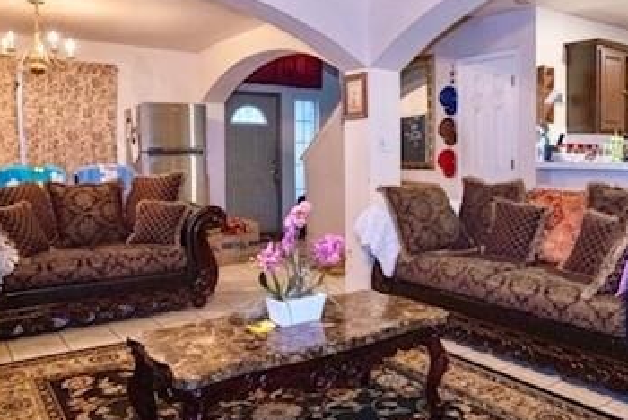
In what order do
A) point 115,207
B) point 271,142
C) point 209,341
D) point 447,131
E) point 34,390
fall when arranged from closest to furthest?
1. point 209,341
2. point 34,390
3. point 115,207
4. point 447,131
5. point 271,142

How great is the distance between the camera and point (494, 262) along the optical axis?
3.43 metres

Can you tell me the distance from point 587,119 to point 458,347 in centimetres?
293

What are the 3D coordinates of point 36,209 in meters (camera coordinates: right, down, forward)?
(-2.02, -0.02, 4.58)

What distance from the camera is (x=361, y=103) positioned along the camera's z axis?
15.7 feet

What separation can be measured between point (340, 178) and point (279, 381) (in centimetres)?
402

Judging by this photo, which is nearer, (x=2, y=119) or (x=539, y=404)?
(x=539, y=404)

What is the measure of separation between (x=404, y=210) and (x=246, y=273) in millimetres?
2400

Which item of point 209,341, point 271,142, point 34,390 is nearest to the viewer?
point 209,341

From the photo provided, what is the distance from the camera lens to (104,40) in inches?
281

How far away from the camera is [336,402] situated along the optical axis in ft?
9.14

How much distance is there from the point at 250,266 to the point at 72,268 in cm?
222

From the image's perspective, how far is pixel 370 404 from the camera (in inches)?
108

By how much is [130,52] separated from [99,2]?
2.16 m

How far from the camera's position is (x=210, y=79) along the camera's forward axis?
294 inches

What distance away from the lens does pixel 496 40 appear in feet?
17.5

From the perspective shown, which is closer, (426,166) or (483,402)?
(483,402)

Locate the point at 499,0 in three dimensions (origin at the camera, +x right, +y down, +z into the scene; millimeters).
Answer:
(1641, -1845, 4857)

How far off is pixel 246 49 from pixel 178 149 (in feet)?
4.89

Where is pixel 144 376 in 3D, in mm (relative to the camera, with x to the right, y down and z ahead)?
(-639, 632, 2384)

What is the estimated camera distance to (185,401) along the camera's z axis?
2.01m

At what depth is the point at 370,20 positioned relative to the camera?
15.2 feet

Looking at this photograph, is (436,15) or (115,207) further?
(115,207)
